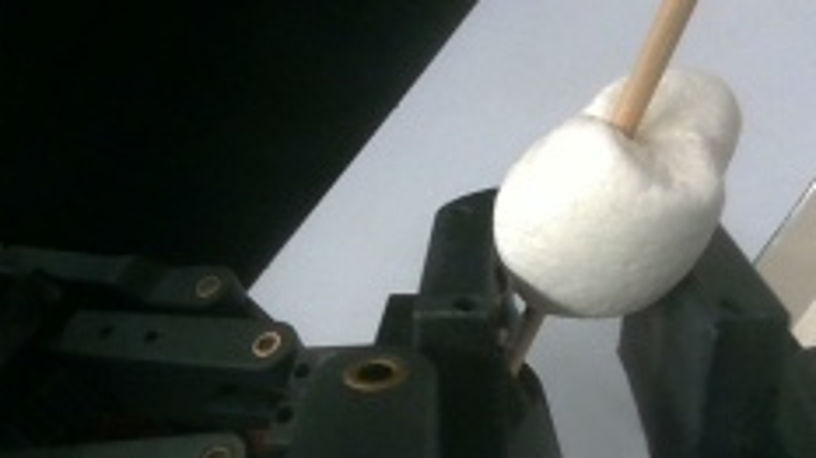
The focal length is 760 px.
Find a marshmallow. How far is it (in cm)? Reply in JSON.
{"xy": [611, 201], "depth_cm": 7.9}
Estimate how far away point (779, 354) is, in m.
0.074
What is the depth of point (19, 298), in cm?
13.7
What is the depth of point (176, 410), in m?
0.134
